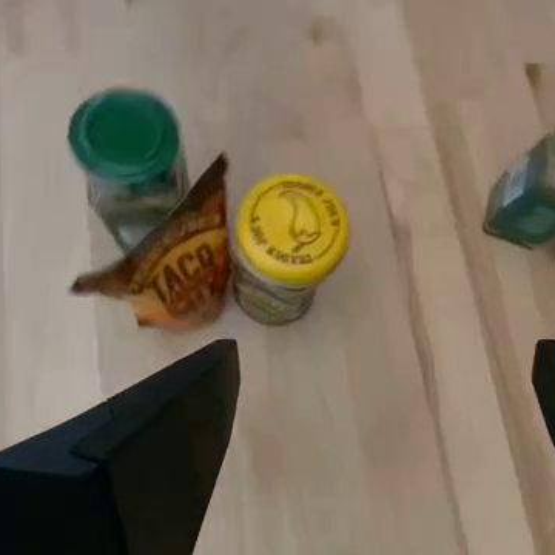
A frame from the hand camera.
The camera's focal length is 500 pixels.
The camera sees the brown-orange packet at (168, 262) at a depth of 8 in.
With the gripper as reference, the brown-orange packet at (168, 262) sits to the left.
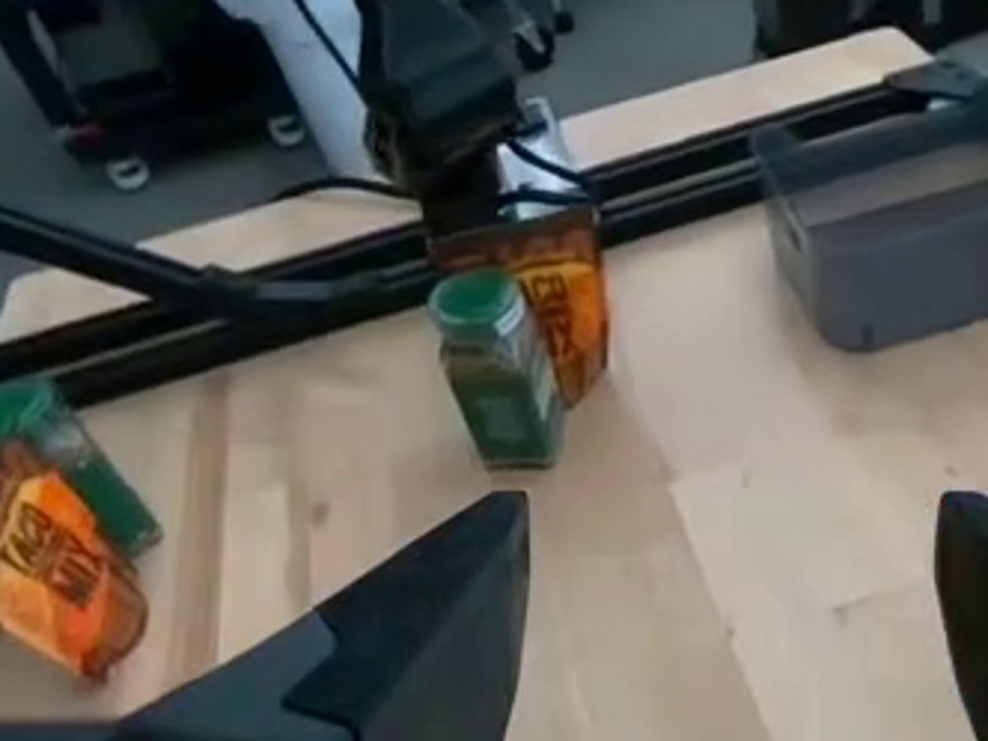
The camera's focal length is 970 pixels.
The camera sees the dark tray at (935, 254) at a depth of 20 in.
With the gripper as reference, the dark tray at (935, 254) sits to the right.
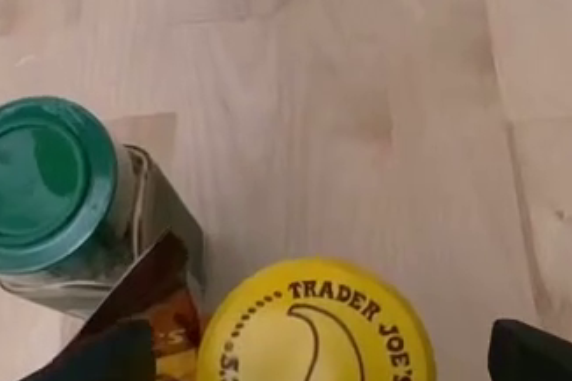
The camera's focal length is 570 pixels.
The camera sees the lidded jar at (314, 378) at a depth of 4 in.
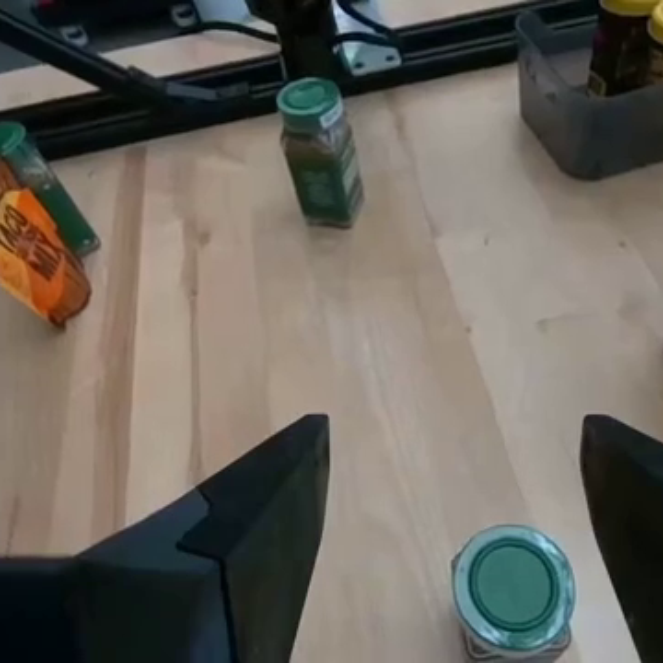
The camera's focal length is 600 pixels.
The camera sees the green-lidded jar at (512, 590) at a depth of 9 in.
